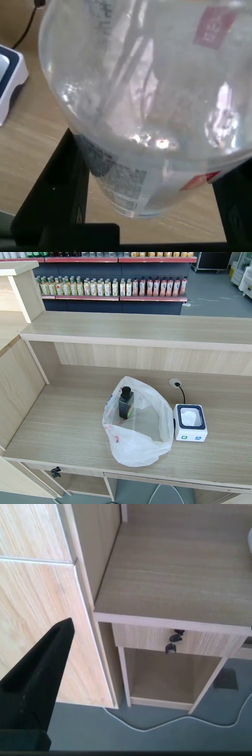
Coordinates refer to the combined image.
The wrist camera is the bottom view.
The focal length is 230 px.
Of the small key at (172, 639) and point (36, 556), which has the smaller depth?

point (36, 556)

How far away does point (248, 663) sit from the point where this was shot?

1162 mm

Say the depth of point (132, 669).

891 mm

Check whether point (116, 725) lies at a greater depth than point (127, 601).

yes

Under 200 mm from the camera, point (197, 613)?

no

